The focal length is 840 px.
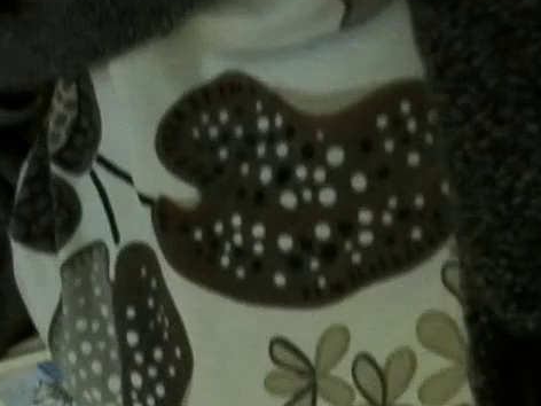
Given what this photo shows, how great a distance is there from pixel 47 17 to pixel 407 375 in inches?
8.64

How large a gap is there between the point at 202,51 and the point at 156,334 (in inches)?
5.02

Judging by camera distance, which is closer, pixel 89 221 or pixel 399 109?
pixel 399 109

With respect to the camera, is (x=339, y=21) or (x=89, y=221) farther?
(x=89, y=221)

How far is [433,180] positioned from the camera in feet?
1.092

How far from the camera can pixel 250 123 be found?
35.7cm

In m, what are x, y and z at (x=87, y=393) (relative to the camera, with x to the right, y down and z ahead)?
(-0.090, 0.096, 0.434)

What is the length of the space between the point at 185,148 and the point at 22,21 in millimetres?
96

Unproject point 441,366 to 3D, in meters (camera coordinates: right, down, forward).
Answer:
(0.072, 0.069, 0.345)

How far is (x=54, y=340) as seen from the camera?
1.453ft

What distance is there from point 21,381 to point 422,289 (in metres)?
0.343

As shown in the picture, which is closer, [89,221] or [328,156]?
[328,156]

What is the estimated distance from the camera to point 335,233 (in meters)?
0.349

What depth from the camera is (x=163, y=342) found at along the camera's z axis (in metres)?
0.391

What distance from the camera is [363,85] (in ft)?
1.115

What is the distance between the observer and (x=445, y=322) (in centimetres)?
34.2

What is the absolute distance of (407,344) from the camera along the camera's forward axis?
0.348m

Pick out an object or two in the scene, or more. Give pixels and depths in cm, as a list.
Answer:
- white floral-print cushion [295,251]: 35.6 cm
